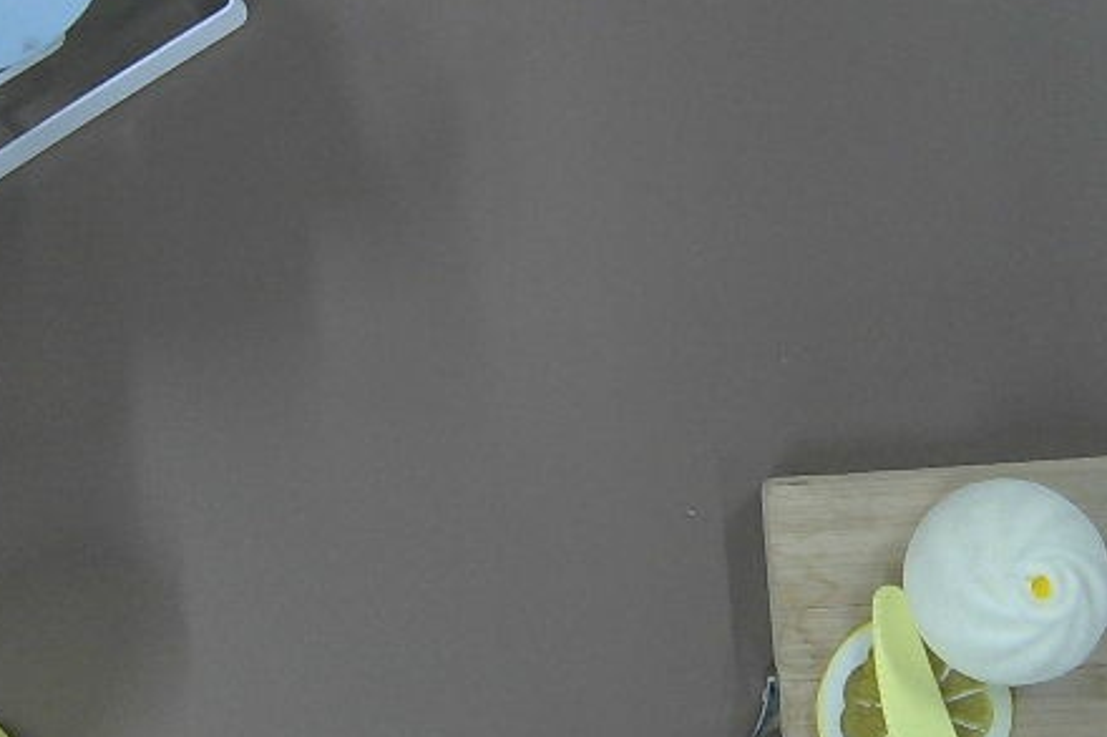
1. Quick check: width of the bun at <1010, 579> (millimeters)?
56 mm
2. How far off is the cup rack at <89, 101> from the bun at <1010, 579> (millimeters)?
335 mm
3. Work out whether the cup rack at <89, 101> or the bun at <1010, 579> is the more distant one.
The cup rack
